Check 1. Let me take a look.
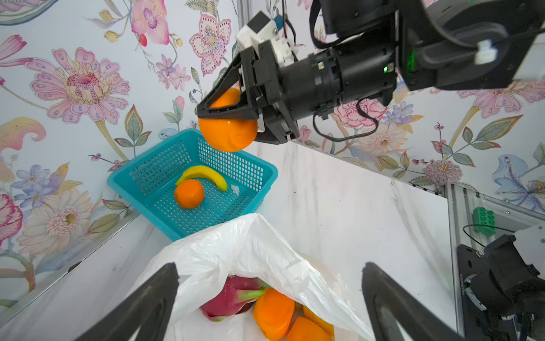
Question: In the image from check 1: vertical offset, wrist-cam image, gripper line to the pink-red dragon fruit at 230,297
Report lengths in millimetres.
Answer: down 230

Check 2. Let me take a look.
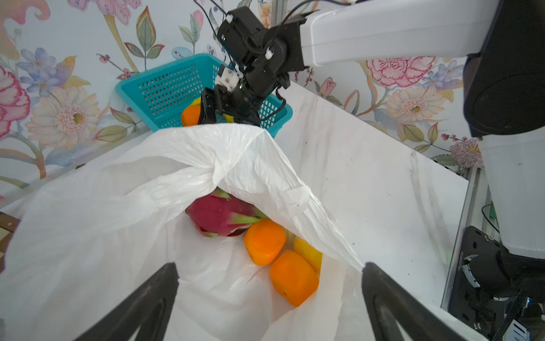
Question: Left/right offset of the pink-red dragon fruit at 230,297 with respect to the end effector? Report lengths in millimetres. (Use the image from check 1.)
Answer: left 62

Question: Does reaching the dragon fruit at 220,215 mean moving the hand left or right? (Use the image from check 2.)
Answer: left

